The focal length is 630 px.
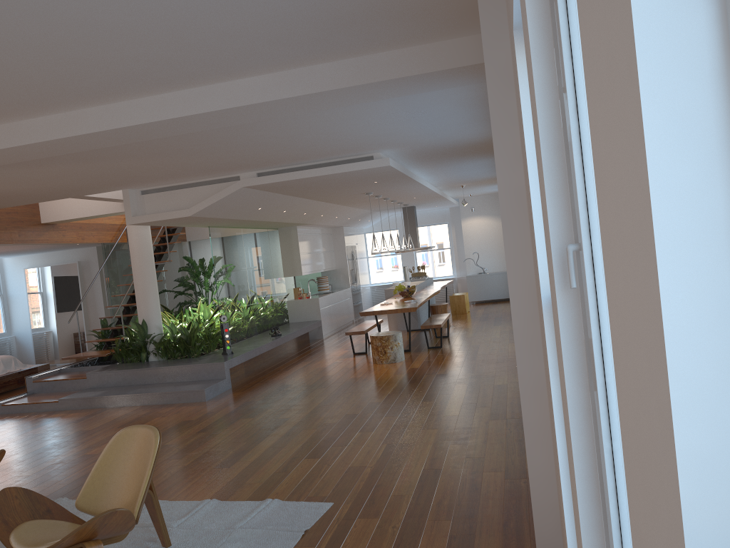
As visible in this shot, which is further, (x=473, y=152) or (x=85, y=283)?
(x=85, y=283)

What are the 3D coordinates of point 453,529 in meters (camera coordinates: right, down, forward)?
(0.49, 1.41, 3.49)

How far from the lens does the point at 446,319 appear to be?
33.7ft

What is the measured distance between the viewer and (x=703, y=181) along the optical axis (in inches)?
14.7

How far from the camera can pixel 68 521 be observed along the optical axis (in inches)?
135

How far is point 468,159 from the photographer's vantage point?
8.77 metres

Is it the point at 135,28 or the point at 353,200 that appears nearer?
the point at 135,28

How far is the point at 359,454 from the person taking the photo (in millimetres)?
5004

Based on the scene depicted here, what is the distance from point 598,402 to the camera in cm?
136

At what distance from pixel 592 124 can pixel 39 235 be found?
1021 centimetres

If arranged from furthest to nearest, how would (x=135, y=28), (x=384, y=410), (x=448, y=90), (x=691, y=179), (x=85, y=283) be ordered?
1. (x=85, y=283)
2. (x=384, y=410)
3. (x=448, y=90)
4. (x=135, y=28)
5. (x=691, y=179)

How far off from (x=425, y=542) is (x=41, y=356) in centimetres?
1220

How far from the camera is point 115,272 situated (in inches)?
446

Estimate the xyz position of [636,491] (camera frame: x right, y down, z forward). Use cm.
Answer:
(24, 19, 56)

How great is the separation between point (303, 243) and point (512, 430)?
8.21m

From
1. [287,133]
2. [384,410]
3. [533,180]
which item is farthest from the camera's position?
[384,410]

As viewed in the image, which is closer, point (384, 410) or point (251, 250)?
point (384, 410)

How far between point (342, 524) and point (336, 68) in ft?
9.14

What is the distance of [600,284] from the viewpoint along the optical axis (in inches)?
49.7

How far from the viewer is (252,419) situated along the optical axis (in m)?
6.52

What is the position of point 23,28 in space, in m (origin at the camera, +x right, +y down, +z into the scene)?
(-1.60, -1.15, 2.96)

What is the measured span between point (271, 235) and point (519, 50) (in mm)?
10184

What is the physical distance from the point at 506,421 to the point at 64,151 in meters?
4.23
